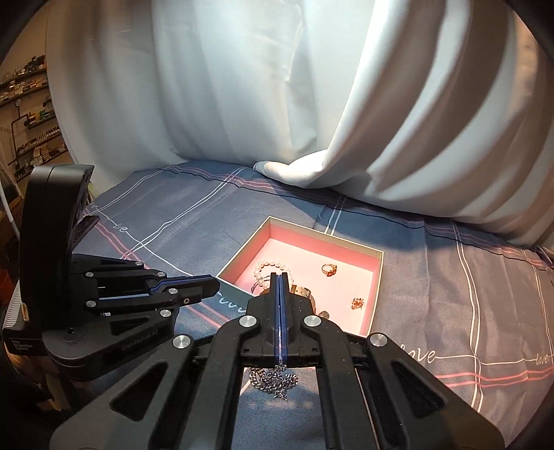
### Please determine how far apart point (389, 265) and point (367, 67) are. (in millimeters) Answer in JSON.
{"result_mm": 307}

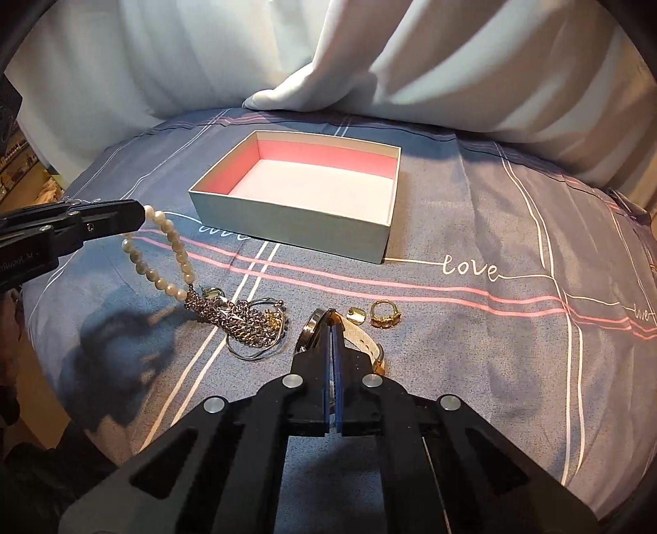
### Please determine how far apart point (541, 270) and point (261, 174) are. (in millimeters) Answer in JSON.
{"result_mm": 362}

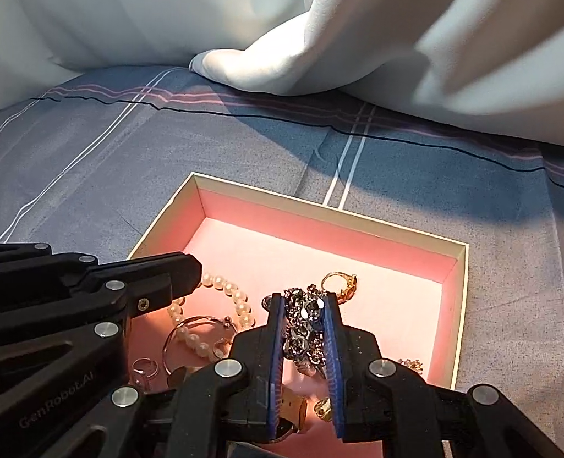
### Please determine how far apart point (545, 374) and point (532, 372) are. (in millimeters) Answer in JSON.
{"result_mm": 11}

